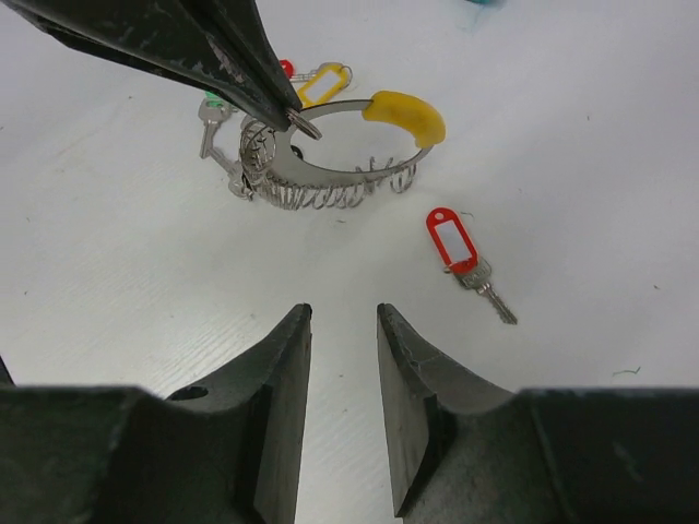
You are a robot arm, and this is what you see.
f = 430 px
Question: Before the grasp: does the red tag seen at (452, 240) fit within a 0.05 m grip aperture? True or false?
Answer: true

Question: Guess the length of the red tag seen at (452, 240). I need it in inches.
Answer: approximately 1.9 in

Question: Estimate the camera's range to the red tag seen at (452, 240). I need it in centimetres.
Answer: approximately 28.5 cm

